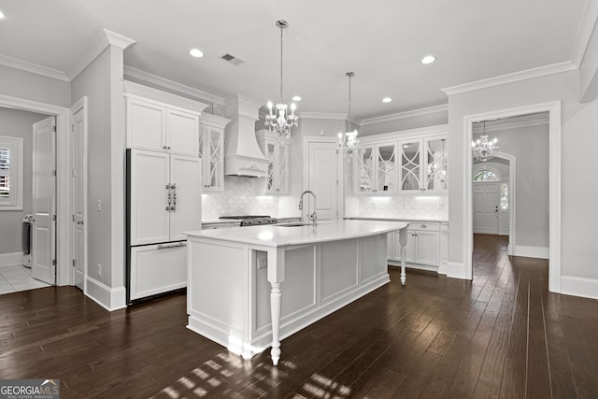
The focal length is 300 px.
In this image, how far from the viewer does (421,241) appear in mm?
5180

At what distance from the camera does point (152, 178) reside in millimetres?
3564

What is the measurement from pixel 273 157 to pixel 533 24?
13.3 ft

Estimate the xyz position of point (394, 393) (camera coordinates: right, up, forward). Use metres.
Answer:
(0.59, -1.20, 1.84)

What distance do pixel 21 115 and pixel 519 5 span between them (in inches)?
304

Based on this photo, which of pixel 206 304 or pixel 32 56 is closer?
pixel 206 304

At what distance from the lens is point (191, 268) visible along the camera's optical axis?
2812 millimetres

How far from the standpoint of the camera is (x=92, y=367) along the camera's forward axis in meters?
2.12

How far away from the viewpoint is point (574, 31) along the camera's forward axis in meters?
3.10

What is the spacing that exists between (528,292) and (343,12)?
4.12m

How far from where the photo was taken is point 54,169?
13.7 ft

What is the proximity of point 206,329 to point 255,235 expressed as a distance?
97 cm

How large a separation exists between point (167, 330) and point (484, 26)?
4.31 m

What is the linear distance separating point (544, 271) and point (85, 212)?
23.3ft

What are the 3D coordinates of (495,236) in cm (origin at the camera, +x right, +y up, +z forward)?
(654, -124, 989)

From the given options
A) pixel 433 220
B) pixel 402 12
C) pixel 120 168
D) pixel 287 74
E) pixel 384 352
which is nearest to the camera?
pixel 384 352

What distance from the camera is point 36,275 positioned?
4.47 meters

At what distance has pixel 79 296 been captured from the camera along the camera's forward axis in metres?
3.72

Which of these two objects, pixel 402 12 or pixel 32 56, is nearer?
pixel 402 12

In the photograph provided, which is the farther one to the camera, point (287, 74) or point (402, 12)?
point (287, 74)

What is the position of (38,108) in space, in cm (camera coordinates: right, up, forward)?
(-343, 119, 392)

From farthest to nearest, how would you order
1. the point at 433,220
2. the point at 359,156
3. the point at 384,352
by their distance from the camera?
1. the point at 359,156
2. the point at 433,220
3. the point at 384,352

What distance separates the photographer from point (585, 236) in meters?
3.73
